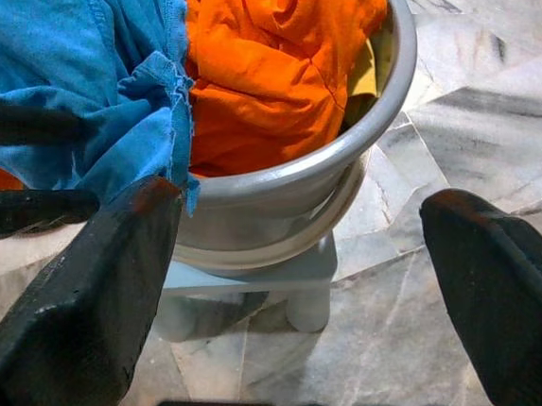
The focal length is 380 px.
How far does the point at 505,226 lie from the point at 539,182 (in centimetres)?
101.6

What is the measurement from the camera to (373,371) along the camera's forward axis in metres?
0.710

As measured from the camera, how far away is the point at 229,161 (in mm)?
283

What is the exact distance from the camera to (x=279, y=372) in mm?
711

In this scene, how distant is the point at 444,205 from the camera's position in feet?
0.307

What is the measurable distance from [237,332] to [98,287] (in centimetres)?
72.4

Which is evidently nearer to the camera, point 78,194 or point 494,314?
point 494,314

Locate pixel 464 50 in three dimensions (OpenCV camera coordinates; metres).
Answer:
(0.567, -0.446, 1.096)

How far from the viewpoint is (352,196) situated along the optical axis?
393 millimetres

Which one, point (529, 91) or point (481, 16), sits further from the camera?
point (481, 16)

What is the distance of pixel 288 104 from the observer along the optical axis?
257 mm

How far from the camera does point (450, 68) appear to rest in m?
1.062

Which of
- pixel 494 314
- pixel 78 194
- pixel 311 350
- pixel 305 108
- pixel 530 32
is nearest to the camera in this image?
pixel 494 314

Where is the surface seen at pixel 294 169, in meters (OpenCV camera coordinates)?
(0.014, -0.020, 0.232)

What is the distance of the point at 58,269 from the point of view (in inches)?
2.45

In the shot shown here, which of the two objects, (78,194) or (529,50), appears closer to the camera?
(78,194)

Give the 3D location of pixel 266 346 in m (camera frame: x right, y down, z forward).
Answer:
(-0.009, 0.274, 0.731)

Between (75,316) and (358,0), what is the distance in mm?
294

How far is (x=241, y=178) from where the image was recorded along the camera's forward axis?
0.226m

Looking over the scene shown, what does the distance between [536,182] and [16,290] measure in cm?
118.2

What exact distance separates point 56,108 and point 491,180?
3.112 feet

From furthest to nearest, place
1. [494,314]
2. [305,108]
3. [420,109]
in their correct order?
1. [420,109]
2. [305,108]
3. [494,314]

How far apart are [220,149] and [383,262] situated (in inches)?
24.41
